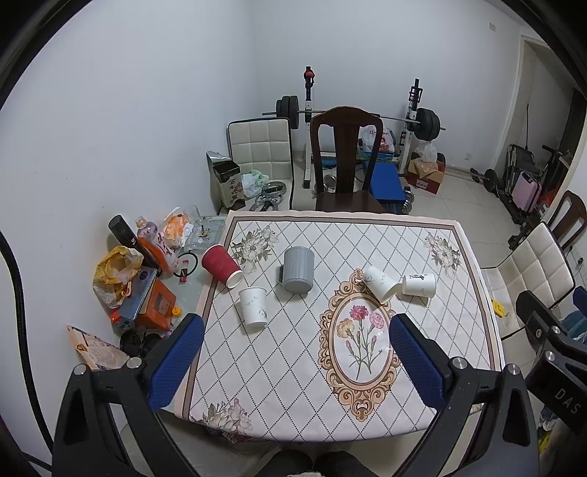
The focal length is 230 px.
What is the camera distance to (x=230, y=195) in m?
1.195

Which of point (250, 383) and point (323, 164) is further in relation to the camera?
point (323, 164)

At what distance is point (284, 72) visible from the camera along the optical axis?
164.7 cm

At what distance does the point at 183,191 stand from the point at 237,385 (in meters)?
0.824

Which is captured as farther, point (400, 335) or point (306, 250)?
point (306, 250)

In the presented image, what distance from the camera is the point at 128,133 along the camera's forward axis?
19.83 inches

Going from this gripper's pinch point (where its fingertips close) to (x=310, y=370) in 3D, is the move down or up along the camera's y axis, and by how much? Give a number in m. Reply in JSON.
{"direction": "down", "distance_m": 0.254}

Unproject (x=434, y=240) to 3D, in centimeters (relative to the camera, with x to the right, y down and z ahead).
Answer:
(49.8, -2.7, 69.4)

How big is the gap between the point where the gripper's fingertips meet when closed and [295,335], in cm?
44.2

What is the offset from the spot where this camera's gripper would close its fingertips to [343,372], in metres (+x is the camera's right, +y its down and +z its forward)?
(0.114, 0.258, 0.332)

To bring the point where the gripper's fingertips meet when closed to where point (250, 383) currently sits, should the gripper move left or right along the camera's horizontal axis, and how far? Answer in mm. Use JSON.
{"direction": "left", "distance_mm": 107}

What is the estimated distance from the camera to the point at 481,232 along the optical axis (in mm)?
1639

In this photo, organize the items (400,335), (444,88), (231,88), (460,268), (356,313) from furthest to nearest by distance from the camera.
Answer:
(444,88), (231,88), (460,268), (356,313), (400,335)

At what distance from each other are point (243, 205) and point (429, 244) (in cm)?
101.6

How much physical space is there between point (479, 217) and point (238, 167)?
2352 millimetres

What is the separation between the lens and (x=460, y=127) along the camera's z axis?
1.809 metres

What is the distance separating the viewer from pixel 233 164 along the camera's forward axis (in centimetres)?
113.0

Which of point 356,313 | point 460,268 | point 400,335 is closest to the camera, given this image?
point 400,335

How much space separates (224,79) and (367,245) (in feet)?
4.255

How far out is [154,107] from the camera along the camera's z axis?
586mm

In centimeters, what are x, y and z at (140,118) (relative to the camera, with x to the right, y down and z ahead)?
(-52.9, -44.3, 53.3)

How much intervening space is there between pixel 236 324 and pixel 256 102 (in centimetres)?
198.1

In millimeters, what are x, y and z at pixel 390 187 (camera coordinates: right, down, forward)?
(808, -511, 1730)

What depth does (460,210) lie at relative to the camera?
1842 millimetres

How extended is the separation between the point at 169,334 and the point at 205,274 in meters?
0.221

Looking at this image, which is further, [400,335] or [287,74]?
[287,74]

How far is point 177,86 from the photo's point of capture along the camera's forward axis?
669 mm
